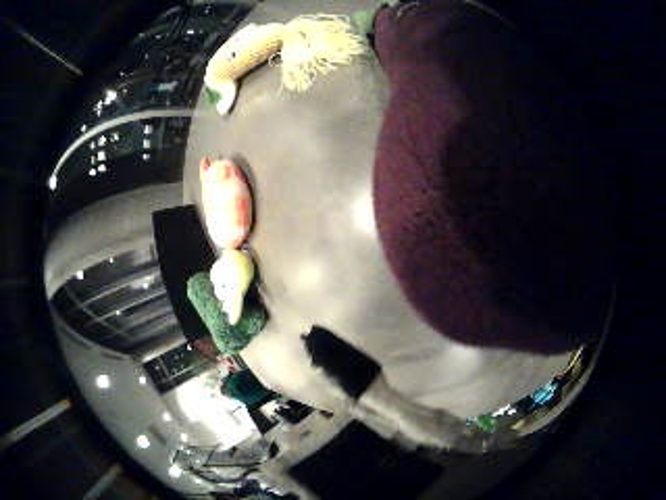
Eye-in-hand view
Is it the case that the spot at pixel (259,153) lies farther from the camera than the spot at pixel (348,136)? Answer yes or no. yes
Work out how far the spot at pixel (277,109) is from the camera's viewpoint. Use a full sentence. Along the camera's viewing axis, the spot at pixel (277,109) is 11.7 centimeters out.
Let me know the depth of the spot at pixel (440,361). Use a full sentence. From the viewpoint of this photo, the spot at pixel (440,361) is 8.7 centimeters away.
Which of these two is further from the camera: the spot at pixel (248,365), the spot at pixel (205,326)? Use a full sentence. In terms of distance to the camera, between the spot at pixel (248,365) and the spot at pixel (205,326) the larger belongs to the spot at pixel (248,365).
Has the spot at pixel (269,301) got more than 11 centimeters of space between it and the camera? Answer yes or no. yes
